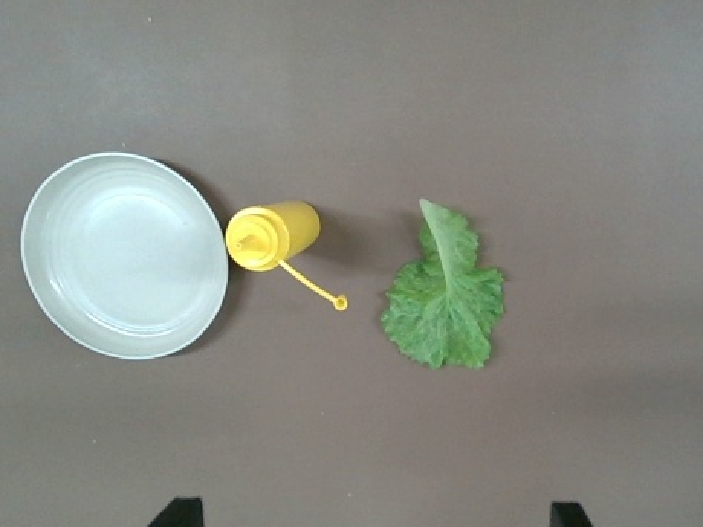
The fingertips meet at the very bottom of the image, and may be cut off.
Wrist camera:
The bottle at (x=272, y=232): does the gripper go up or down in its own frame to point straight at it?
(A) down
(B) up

B

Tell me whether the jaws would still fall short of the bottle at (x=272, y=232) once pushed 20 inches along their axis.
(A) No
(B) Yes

A

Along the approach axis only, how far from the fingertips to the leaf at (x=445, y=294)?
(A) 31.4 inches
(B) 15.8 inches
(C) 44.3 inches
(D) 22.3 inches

B

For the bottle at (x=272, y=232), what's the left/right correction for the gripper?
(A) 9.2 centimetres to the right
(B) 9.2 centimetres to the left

B

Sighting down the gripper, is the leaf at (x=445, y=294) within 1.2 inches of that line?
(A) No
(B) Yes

A

